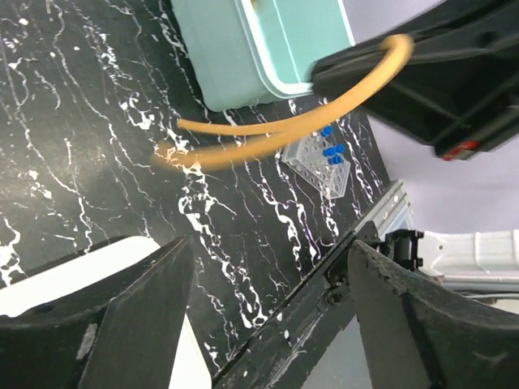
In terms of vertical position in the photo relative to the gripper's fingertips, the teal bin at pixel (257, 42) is further up.
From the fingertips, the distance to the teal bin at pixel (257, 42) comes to 27.8 centimeters.
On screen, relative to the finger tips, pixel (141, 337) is lower.
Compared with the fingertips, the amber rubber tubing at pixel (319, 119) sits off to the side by 2.4 centimeters to the right.
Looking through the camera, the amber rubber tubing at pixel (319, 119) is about 16.6 centimeters away.
